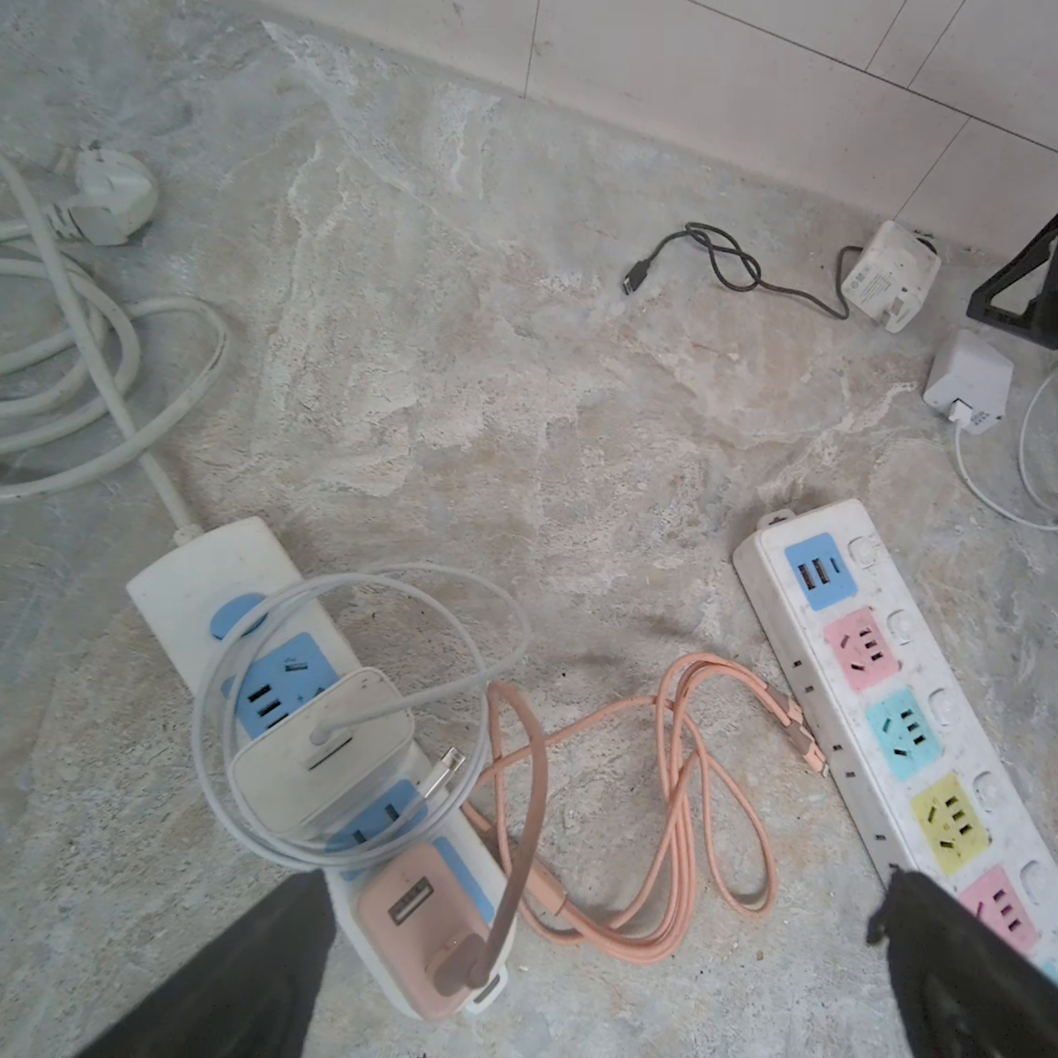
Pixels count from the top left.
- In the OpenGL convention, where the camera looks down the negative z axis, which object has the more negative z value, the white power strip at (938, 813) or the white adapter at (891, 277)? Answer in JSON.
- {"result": "the white adapter"}
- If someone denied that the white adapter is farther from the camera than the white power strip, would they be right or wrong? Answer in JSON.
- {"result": "wrong"}
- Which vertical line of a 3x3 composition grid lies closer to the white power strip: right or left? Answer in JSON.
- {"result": "right"}
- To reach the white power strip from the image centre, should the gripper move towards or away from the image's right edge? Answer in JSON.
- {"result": "towards"}
